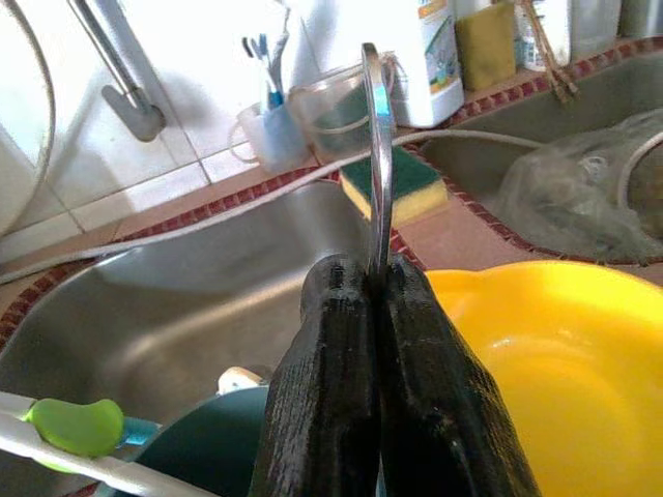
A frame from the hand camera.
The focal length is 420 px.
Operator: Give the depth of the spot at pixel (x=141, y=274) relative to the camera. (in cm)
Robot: 51.4cm
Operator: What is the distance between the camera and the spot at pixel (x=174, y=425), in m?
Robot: 0.140m
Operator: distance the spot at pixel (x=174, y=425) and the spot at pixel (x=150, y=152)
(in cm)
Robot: 46.8cm
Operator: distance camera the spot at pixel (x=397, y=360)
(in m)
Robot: 0.065m
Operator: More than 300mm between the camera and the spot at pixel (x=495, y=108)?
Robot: yes
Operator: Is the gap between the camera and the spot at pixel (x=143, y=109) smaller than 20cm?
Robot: no
